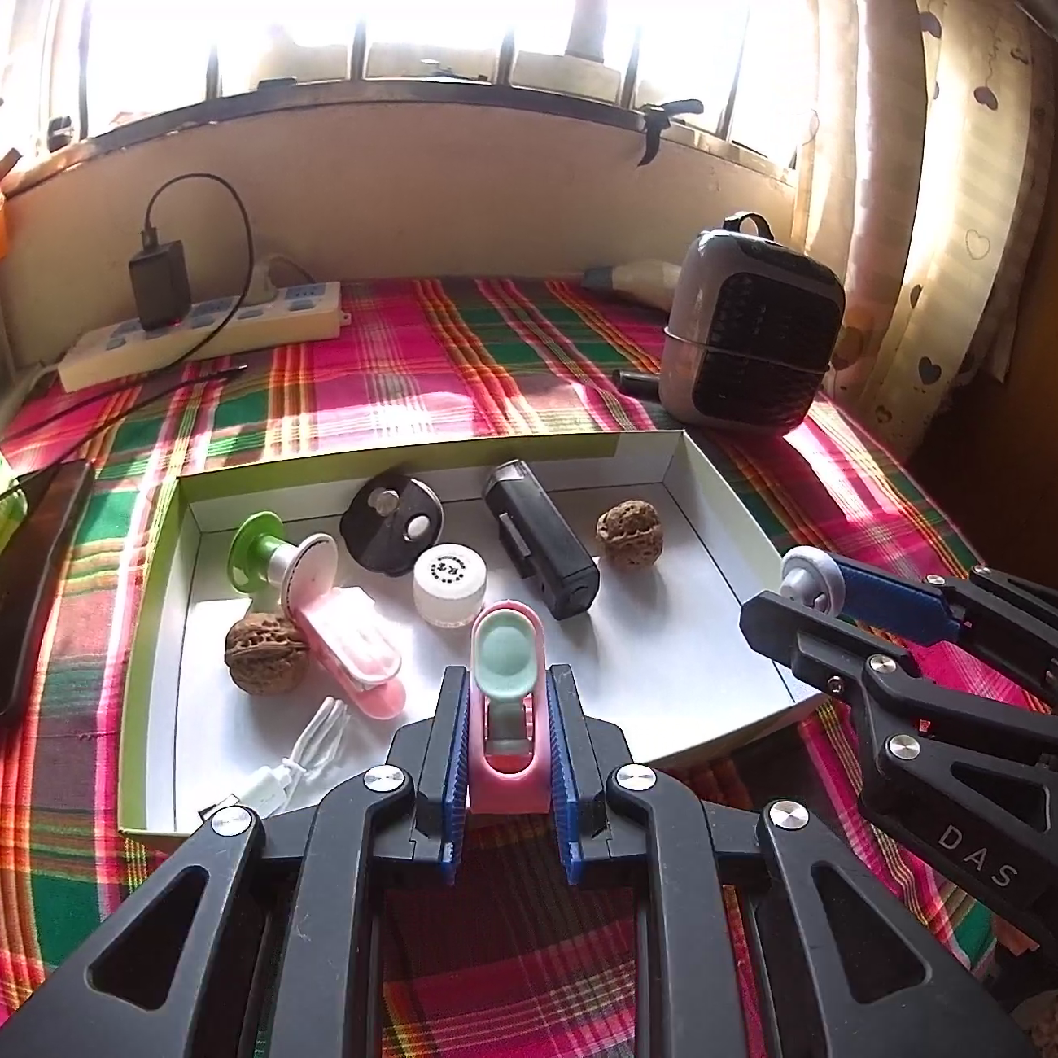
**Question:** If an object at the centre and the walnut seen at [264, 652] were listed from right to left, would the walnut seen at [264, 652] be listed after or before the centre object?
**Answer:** After

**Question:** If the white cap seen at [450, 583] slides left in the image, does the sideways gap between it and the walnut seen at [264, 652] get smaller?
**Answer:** Yes

